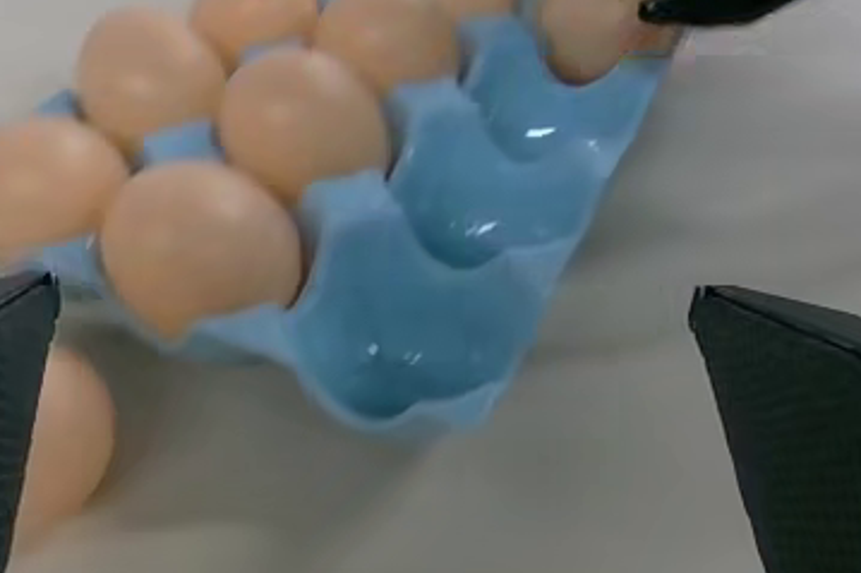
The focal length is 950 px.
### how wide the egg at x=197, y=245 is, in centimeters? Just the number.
4.1

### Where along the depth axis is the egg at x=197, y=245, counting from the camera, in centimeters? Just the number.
19.6

